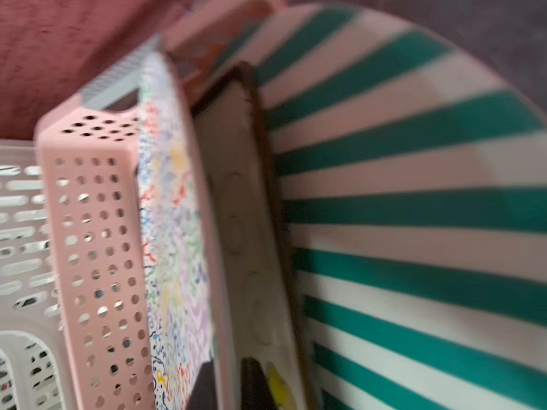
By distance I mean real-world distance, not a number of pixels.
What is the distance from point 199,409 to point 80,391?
21.5 centimetres

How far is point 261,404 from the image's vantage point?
0.07m

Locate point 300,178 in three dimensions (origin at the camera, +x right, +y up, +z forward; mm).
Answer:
(9, 10, 123)

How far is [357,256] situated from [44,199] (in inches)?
9.14

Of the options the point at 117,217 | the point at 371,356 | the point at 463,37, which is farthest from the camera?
the point at 117,217

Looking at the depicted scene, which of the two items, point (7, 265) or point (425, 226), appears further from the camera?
point (7, 265)

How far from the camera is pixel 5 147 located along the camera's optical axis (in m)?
0.22

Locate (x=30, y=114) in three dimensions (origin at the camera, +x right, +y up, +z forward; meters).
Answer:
(-0.247, 0.085, 0.284)

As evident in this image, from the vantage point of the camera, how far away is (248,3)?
0.14 m

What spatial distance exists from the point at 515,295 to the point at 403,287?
0.086 feet

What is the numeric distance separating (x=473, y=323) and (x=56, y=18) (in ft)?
0.98

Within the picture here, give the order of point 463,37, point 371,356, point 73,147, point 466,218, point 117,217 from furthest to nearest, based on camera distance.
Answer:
point 117,217 > point 73,147 > point 463,37 > point 371,356 > point 466,218

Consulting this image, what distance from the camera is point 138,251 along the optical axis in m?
0.28

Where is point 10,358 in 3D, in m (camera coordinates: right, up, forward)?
(-0.240, -0.131, 0.255)

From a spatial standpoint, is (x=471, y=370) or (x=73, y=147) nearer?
(x=471, y=370)

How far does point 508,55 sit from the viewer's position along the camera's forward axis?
0.584 feet

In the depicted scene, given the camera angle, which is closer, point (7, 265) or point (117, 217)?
point (7, 265)

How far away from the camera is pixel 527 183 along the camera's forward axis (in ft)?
0.25

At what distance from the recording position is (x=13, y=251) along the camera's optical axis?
0.692ft

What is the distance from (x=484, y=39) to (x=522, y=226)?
0.469 feet

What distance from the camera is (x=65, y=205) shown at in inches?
9.15

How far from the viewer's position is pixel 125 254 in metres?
0.27
